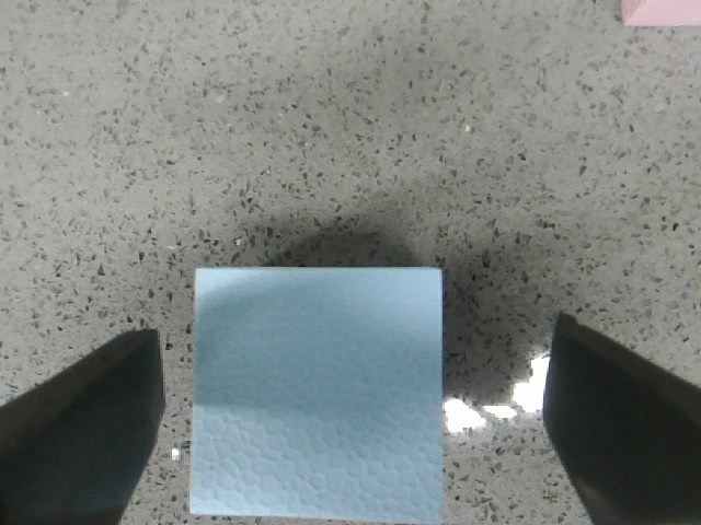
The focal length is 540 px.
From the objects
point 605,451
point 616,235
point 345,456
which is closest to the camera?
point 605,451

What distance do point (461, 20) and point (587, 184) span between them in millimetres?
72

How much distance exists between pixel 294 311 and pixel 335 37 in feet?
0.37

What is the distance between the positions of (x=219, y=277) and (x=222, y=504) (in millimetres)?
53

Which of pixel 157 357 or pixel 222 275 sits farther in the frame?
pixel 222 275

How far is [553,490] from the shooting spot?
0.18m

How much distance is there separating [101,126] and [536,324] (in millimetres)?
171

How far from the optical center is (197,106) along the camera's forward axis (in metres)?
0.20

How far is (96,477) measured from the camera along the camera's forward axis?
0.257ft

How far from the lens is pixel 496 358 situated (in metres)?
0.18

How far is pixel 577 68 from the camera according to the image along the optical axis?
0.613 ft

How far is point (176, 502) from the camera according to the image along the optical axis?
189 mm

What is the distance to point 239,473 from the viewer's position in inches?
5.00

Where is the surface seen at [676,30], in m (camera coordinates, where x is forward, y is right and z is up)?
(0.185, 0.111, 0.071)

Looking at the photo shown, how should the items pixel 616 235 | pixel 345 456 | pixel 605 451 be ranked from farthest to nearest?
pixel 616 235 > pixel 345 456 > pixel 605 451

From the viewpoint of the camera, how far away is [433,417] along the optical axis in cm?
12.5

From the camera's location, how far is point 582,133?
18.5 cm

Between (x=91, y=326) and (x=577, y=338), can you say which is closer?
(x=577, y=338)

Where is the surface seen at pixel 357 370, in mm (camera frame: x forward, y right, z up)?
(127, 1, -31)

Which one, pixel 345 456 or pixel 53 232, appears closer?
pixel 345 456

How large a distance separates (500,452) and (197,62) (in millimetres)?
173

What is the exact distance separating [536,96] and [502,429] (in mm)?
114

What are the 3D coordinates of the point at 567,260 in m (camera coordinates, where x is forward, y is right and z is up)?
(0.183, 0.073, -0.008)
